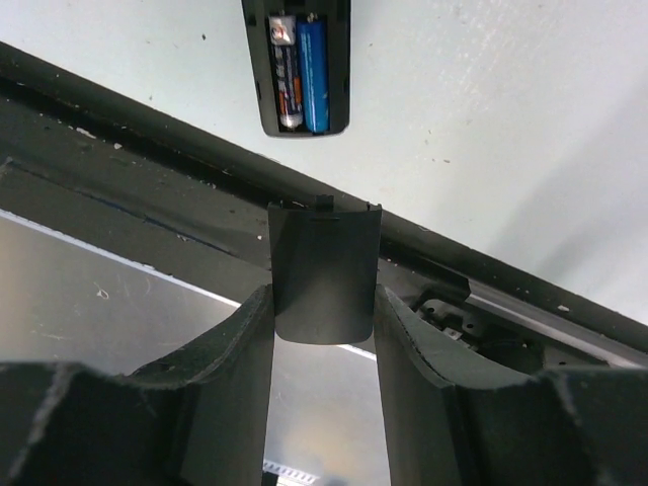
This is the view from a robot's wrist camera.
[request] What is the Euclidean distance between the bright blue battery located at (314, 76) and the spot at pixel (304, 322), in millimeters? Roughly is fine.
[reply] 92 millimeters
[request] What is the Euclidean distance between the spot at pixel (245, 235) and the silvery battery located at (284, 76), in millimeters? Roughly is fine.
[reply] 202 millimeters
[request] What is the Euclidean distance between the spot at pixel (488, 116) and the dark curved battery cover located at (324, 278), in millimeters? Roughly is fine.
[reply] 180 millimeters
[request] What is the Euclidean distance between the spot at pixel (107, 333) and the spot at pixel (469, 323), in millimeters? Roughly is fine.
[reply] 409 millimeters
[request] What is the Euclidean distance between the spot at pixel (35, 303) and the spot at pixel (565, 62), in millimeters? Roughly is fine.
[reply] 557 millimeters
